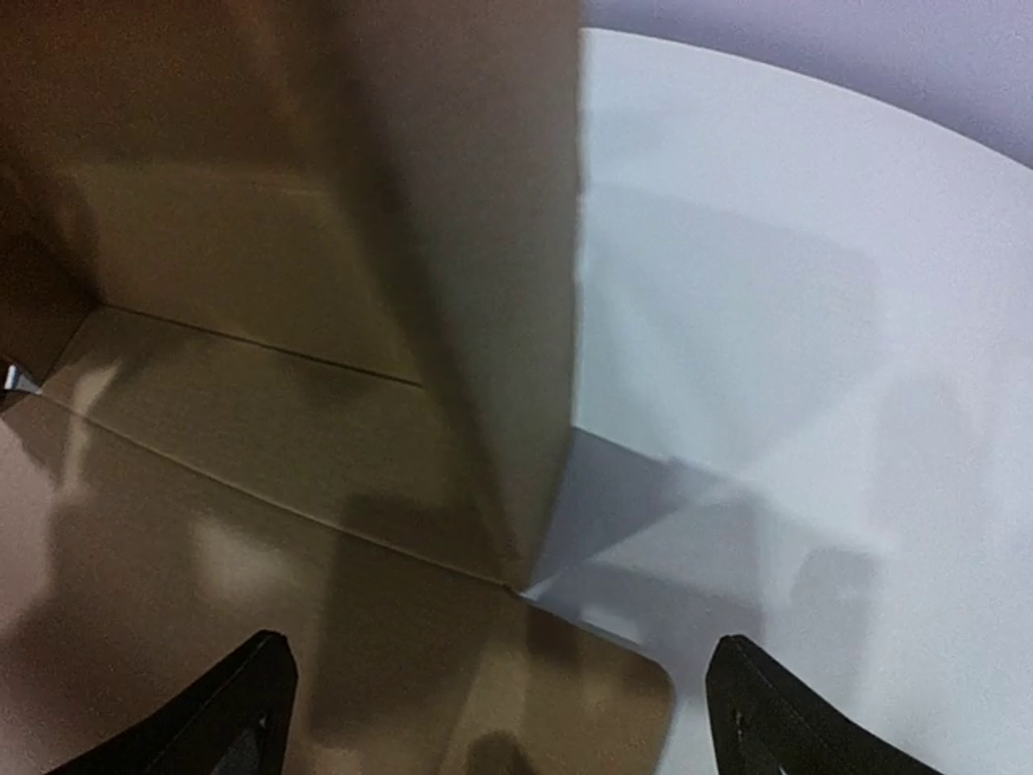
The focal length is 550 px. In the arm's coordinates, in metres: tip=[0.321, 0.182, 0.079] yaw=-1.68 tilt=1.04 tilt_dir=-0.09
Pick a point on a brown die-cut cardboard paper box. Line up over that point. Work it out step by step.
Brown die-cut cardboard paper box: at (299, 418)
Going straight down, the gripper lands at: (512, 686)
Offset right in the image ≈ -0.081 m
Offset up in the image ≈ 0.094 m
Image right, in the arm's axes = (cos(yaw), sin(yaw)) = (cos(-1.68), sin(-1.68)) = (-0.109, -0.994)
Image up, in the arm's axes = (-sin(yaw), cos(yaw)) = (0.994, -0.109)
Move = offset right * image right + offset up * image up = -0.081 * (-0.109, -0.994) + 0.094 * (0.994, -0.109) = (0.102, 0.070) m
Target = tip + move = (0.321, 0.182) + (0.102, 0.070) = (0.423, 0.252) m
Distance to move = sqrt(0.102^2 + 0.070^2) = 0.124 m
Lined up to begin with (within 0.02 m)? 0.124 >= 0.02, so no
